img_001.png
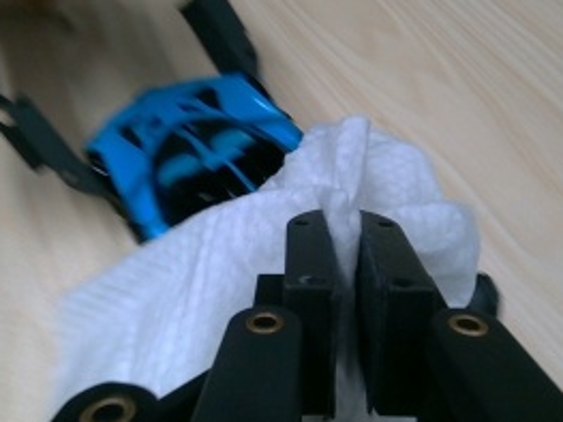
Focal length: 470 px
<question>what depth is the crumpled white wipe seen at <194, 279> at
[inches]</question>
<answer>Approximately 3.9in</answer>
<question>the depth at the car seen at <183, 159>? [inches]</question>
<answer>Approximately 6.0in</answer>
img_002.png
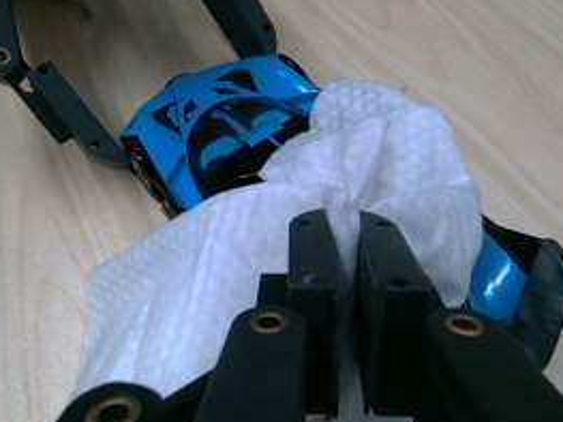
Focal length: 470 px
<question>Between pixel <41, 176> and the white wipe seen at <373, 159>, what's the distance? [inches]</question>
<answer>Approximately 5.1in</answer>
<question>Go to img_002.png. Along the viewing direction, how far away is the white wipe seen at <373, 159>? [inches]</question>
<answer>Approximately 4.5in</answer>
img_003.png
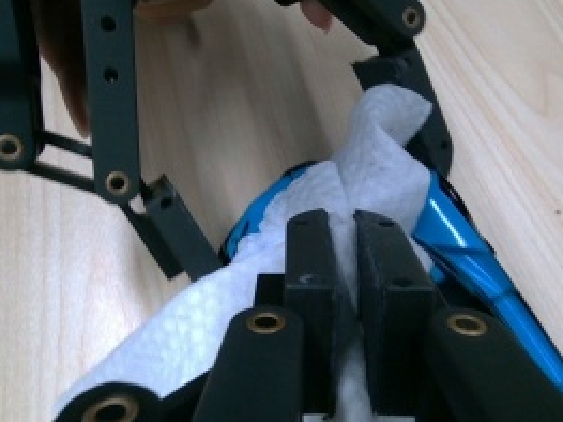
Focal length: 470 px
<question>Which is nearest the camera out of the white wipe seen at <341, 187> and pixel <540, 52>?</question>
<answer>The white wipe seen at <341, 187></answer>
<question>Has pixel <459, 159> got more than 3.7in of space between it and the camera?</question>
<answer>Yes</answer>
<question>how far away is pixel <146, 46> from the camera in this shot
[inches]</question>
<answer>Approximately 7.4in</answer>
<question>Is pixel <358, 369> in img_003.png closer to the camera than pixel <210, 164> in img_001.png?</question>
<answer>Yes</answer>
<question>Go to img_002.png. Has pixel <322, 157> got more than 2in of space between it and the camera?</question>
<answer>Yes</answer>
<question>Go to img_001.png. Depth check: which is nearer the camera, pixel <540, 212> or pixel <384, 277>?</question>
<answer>Pixel <384, 277></answer>
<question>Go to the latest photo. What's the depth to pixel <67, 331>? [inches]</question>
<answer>Approximately 5.4in</answer>
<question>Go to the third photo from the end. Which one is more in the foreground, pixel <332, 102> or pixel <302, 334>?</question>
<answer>Pixel <302, 334></answer>
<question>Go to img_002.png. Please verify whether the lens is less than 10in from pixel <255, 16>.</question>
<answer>Yes</answer>
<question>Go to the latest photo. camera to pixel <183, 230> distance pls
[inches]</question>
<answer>Approximately 4.5in</answer>
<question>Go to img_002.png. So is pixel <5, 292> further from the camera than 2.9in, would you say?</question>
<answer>Yes</answer>
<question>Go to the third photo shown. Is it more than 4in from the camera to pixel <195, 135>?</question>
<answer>Yes</answer>
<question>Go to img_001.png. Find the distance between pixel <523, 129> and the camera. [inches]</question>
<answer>Approximately 7.4in</answer>
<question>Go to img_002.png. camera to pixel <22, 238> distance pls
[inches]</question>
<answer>Approximately 6.4in</answer>
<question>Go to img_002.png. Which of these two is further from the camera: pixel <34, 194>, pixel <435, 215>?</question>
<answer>Pixel <34, 194></answer>
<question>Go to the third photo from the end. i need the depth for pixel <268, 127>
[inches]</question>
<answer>Approximately 6.2in</answer>
